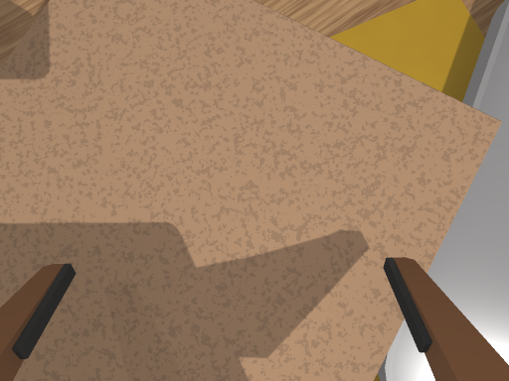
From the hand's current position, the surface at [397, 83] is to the right.
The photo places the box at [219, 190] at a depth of 122mm.
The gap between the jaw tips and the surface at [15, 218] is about 86mm.
